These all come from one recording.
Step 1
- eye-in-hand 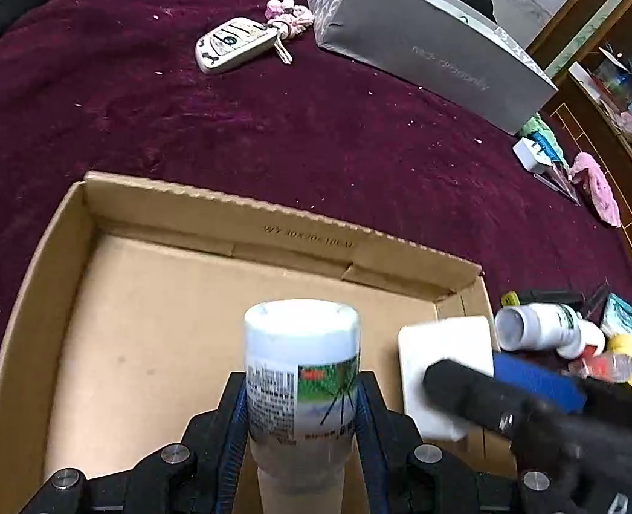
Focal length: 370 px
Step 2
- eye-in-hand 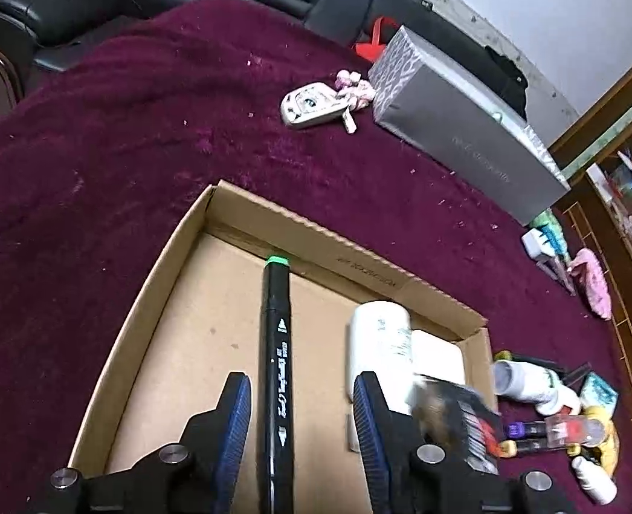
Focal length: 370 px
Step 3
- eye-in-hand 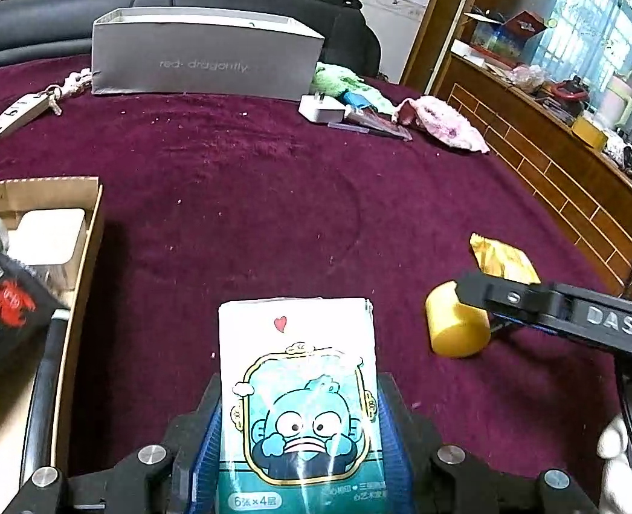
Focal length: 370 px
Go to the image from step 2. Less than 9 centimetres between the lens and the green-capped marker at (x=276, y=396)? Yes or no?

No

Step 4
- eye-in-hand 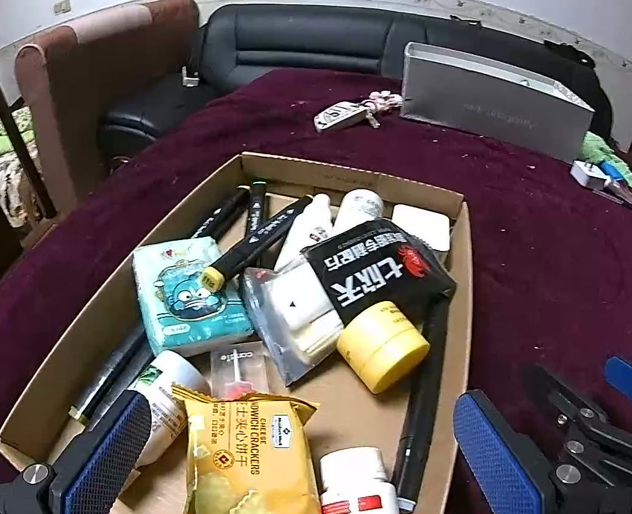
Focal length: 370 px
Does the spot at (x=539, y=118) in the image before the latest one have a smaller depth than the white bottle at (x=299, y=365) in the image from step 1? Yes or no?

No

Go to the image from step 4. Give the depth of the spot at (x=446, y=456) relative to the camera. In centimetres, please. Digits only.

13.7

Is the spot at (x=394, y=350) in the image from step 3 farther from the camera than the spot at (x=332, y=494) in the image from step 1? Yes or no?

Yes

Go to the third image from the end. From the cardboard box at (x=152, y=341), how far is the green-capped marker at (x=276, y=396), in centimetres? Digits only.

6.3

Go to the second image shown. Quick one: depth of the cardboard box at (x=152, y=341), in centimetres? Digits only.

15.7

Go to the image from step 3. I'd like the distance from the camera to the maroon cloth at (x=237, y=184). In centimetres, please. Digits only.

30.6

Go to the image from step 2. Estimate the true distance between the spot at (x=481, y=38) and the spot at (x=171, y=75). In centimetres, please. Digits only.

167.5

